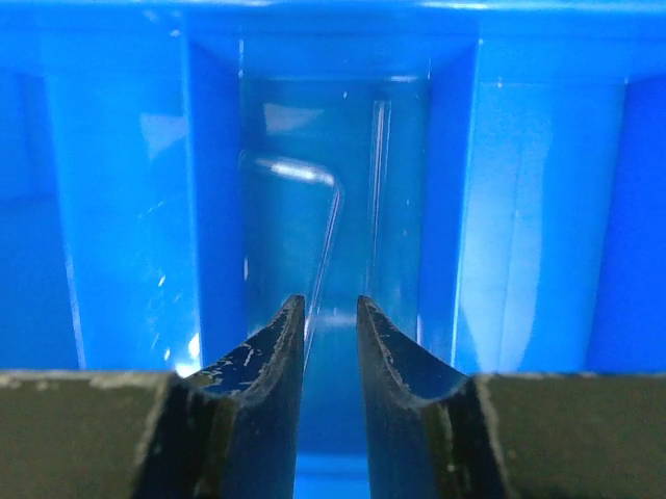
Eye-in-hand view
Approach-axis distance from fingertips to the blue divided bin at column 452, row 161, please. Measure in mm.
29

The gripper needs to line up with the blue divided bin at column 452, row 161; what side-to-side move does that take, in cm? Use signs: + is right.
4.0

